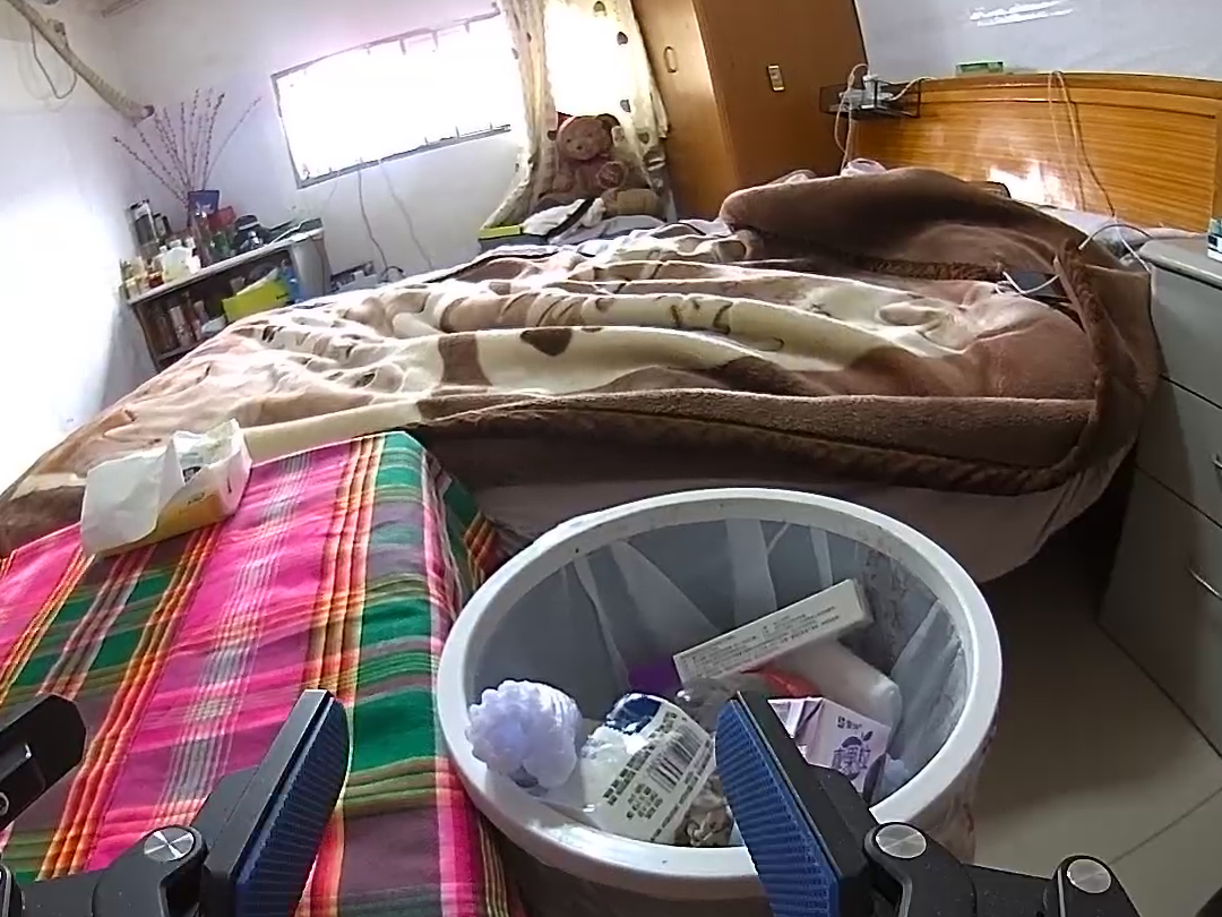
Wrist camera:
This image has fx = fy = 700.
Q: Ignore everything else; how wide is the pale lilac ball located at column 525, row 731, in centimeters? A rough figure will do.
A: 4 centimeters
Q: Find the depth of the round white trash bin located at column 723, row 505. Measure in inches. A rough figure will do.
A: 15 inches
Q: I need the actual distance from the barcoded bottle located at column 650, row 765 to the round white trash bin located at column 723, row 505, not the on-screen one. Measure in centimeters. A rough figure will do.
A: 18 centimeters
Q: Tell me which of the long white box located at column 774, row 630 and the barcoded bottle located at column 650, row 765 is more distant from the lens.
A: the long white box
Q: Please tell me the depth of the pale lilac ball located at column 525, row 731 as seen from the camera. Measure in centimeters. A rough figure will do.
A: 22 centimeters
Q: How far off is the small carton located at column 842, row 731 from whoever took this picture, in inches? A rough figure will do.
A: 10 inches
